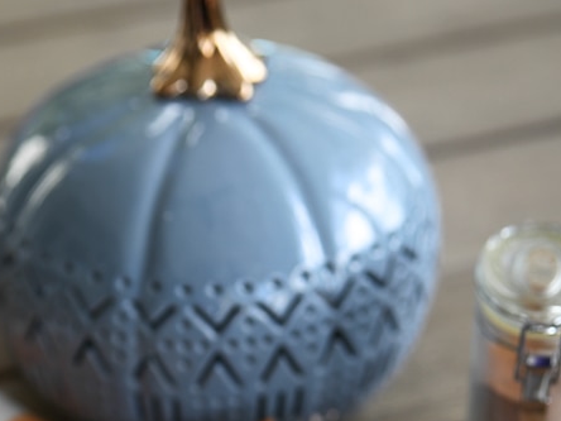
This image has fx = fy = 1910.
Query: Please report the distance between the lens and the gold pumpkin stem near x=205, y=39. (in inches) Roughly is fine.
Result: 28 inches
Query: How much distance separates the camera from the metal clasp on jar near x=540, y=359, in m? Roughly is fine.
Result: 0.66 metres
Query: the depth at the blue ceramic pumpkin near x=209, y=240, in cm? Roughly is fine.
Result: 69 centimetres
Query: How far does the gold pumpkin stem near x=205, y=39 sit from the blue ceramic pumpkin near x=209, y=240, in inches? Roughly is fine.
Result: 3 inches
